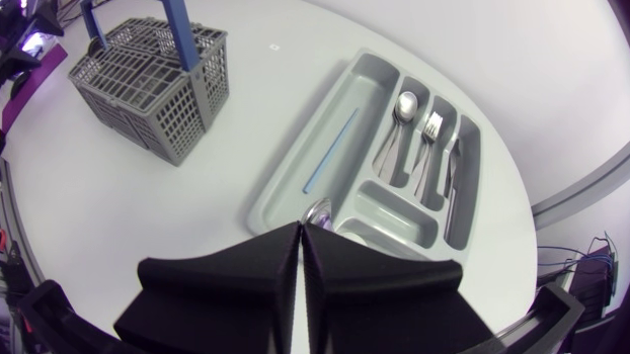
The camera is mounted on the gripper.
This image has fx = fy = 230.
Let me know the depth of the surface at (346, 128). Spell it out. Answer: thirty-five centimetres
I need the actual distance from the surface at (190, 224) to the surface at (346, 128), not the on-screen one. Spell it out. Answer: twenty-six centimetres
What's the distance to the surface at (146, 83) from the camera position? Spell it out. Answer: seventeen centimetres
